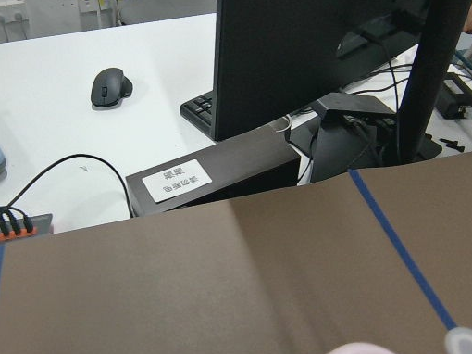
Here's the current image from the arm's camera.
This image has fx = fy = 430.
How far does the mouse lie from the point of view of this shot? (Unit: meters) 0.797
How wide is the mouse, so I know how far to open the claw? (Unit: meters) 0.080
